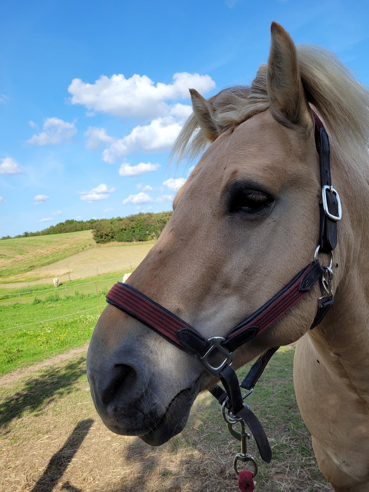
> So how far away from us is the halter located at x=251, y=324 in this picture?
Approximately 0.426 meters.
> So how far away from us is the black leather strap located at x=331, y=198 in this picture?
Approximately 0.447 meters.
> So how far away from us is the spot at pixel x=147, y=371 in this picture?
Approximately 0.396 meters.
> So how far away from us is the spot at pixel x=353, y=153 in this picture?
Approximately 0.492 meters.
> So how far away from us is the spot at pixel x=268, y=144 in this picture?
Approximately 0.451 meters.
